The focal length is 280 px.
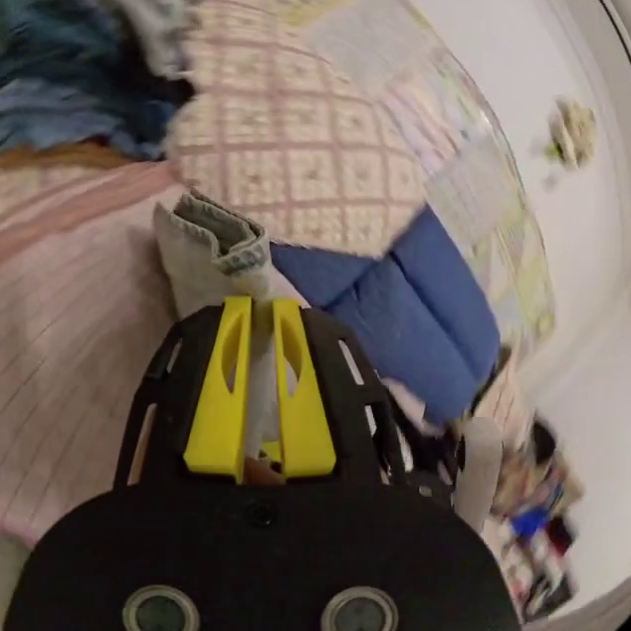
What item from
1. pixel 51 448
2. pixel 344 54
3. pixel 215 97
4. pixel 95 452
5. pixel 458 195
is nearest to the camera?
pixel 51 448

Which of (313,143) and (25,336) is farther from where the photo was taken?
(313,143)

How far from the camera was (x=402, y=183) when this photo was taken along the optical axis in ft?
3.948

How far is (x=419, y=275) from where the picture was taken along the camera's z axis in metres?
1.443

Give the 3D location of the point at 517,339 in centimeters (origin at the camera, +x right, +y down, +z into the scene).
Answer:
(229.4, 29.6, 276.2)

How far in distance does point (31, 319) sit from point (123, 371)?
136 millimetres

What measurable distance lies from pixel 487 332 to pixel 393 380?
89.6 centimetres

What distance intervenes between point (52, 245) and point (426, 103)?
83.28 inches

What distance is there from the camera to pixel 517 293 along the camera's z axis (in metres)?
2.442

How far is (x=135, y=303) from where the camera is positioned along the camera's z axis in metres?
0.387

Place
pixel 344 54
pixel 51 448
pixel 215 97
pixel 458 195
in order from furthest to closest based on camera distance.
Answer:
pixel 458 195 > pixel 344 54 > pixel 215 97 > pixel 51 448

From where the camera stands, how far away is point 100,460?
208mm

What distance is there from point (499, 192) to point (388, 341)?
5.417ft

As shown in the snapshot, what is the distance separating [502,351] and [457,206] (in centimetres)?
126.2

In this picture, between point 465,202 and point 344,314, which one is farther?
point 465,202

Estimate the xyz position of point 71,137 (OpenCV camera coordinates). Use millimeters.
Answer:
(-555, -418, 401)

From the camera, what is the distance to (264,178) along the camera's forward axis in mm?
949

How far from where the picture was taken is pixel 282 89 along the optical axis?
2.905 feet

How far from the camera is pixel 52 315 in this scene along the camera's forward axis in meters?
0.244

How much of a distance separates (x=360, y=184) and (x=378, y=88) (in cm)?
93.9

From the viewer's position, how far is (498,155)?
5.692ft

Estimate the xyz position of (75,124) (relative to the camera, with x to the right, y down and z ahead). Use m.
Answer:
(-0.539, -0.445, 0.390)

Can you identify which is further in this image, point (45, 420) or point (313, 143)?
point (313, 143)
